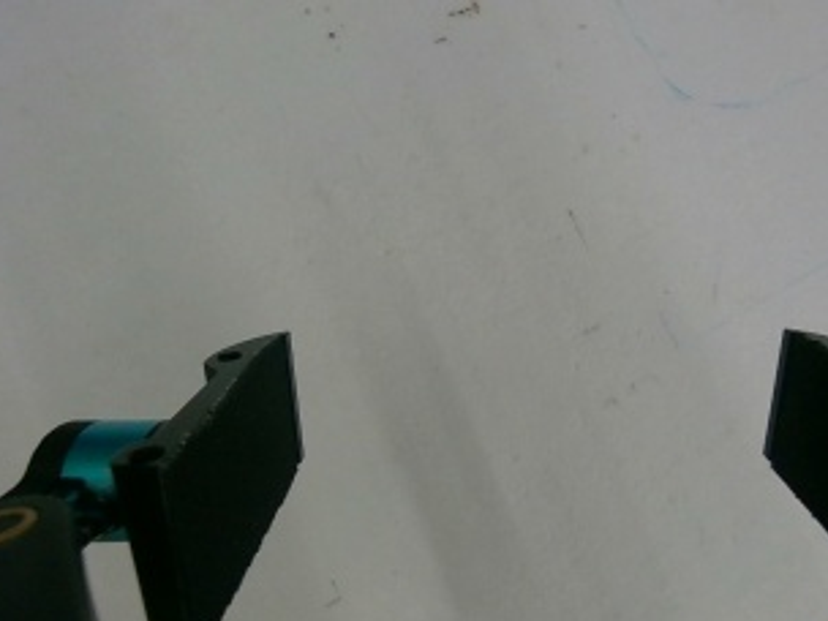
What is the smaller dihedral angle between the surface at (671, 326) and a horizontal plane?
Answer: 0°
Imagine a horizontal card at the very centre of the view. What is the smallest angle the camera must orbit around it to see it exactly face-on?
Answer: 9°
